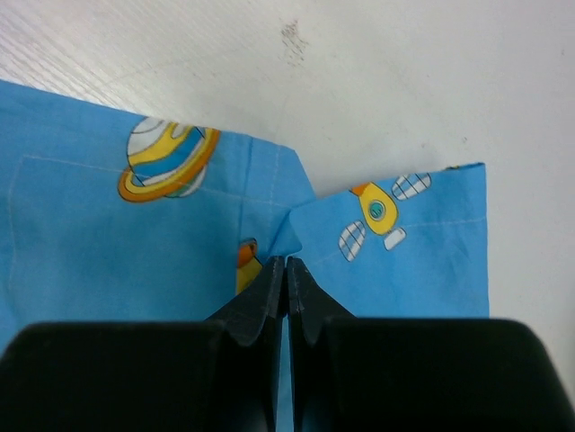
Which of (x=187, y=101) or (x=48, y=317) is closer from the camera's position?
(x=48, y=317)

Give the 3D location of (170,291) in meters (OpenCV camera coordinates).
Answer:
(-0.052, 0.034, 0.159)

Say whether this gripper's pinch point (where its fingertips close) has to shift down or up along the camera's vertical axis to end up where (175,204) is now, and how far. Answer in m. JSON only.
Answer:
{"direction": "up", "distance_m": 0.025}

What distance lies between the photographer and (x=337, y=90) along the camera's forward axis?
19.7 cm

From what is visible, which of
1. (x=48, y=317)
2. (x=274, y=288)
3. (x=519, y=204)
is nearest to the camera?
(x=274, y=288)

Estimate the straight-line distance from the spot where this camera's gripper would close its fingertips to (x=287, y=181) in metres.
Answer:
0.043

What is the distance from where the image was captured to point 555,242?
0.303 metres

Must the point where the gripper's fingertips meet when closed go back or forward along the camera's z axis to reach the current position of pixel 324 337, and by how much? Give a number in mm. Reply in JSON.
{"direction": "back", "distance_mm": 116}

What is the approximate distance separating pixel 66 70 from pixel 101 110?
19 millimetres

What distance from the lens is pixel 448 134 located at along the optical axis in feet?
0.775

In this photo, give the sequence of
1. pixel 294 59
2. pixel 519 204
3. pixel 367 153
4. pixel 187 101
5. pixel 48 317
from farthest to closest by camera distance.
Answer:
pixel 519 204
pixel 367 153
pixel 294 59
pixel 187 101
pixel 48 317

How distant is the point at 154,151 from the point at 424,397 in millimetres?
152

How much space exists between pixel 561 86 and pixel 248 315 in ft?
1.095

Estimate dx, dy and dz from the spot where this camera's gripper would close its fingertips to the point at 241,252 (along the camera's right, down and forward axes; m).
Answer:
(-0.020, -0.003, 0.015)

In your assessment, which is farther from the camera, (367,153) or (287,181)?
(367,153)

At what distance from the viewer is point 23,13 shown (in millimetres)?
136

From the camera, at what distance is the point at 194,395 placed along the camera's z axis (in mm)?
31

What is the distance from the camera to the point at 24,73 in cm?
13.8

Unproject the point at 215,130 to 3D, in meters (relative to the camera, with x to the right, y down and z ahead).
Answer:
(-0.031, -0.038, 0.160)

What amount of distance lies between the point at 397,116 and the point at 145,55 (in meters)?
0.145

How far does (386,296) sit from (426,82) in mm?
137

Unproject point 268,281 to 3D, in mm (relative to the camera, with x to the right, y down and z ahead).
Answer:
(-5, 21, 111)

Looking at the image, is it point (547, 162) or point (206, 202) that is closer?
point (206, 202)

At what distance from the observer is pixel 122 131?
0.501 ft

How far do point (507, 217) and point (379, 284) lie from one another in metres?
0.148

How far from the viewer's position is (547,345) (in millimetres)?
313

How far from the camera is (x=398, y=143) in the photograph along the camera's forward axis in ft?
0.717
